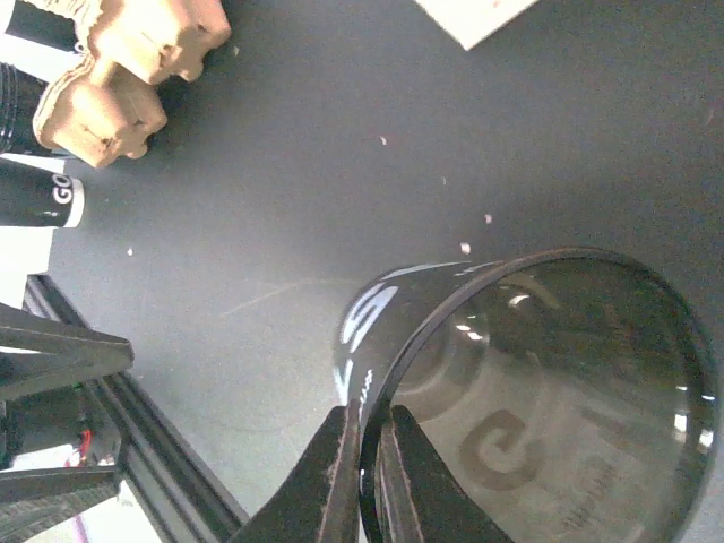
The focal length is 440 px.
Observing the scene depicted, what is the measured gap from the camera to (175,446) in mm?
376

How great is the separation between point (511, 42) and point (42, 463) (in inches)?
22.00

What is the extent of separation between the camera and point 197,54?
344 mm

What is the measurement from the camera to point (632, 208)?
16.9 cm

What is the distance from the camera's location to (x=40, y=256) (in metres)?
0.678

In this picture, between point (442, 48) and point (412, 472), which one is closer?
point (412, 472)

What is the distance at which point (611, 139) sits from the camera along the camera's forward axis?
17.5 centimetres

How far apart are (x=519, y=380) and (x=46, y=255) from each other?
0.759 meters

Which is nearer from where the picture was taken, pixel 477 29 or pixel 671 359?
pixel 671 359

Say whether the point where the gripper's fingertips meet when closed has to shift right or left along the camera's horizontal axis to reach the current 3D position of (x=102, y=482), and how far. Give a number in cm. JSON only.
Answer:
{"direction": "left", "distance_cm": 8.7}

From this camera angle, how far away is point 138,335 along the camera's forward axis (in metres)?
0.428

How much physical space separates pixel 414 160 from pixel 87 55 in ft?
0.915

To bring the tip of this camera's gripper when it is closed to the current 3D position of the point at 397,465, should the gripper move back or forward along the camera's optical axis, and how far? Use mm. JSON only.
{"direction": "back", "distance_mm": 27}

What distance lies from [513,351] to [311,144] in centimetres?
18.7

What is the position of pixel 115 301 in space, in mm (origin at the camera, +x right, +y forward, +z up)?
(-255, 464, -30)

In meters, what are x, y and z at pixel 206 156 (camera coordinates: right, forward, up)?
(-0.124, 0.364, 0.096)

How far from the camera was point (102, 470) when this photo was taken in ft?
0.489

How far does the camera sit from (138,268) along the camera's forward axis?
1.424ft

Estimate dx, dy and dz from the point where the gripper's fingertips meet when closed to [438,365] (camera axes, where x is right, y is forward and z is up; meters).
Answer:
(0.029, 0.076, -0.003)

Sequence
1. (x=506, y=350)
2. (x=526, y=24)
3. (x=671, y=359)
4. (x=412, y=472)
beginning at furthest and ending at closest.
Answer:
(x=526, y=24) → (x=506, y=350) → (x=671, y=359) → (x=412, y=472)

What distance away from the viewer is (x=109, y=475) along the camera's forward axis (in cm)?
14.8

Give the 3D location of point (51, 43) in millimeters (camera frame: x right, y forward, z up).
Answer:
(-336, 481, 252)

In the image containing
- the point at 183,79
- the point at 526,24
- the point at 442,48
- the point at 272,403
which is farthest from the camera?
the point at 183,79

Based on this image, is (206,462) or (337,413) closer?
(337,413)

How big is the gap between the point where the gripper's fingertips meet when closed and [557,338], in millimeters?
85

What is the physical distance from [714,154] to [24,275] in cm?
82.2

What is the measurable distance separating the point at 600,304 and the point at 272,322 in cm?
21.2
